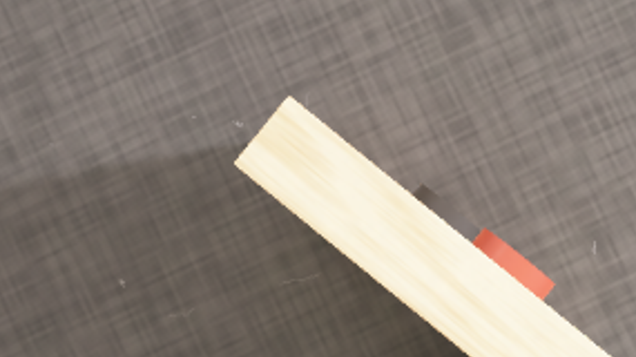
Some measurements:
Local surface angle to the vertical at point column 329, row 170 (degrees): 90
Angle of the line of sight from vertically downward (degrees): 4
